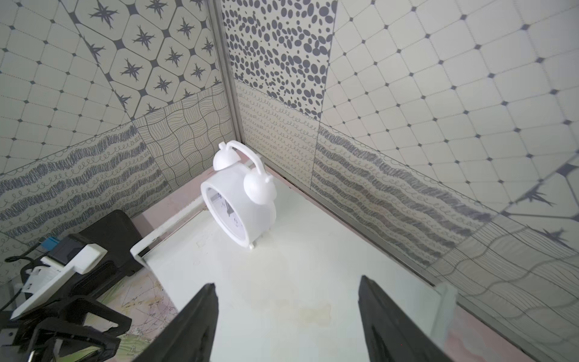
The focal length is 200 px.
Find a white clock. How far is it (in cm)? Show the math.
Position in the image: (238, 192)
Endpoints: (216, 172), (273, 222)
Size in the image = sqrt((273 - 216)^2 + (222 - 172)^2) = 76 px
Real size ≈ 8.0 cm
Distance = focal length * real size / size in the image = 200 * 8.0 / 76 = 21.1 cm
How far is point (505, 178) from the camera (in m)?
0.346
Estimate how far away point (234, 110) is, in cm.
80.8
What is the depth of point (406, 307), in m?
0.214
